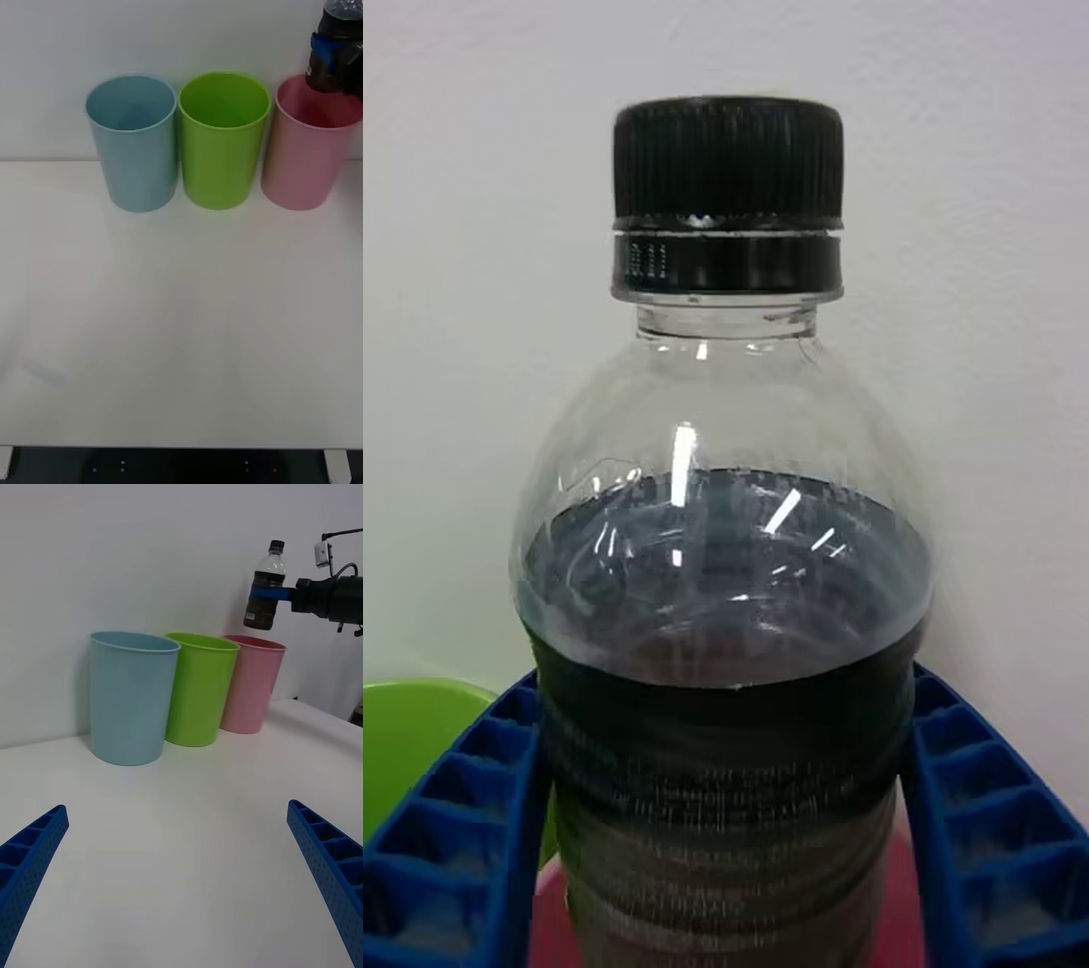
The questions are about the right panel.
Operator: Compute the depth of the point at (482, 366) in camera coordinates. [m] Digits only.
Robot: 0.218
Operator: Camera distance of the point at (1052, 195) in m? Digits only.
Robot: 0.165
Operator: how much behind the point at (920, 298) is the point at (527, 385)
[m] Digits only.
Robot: 0.036
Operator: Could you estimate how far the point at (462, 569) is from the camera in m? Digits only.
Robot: 0.264
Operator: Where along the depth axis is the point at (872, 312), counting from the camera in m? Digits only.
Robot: 0.185
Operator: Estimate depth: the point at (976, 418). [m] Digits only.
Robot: 0.188
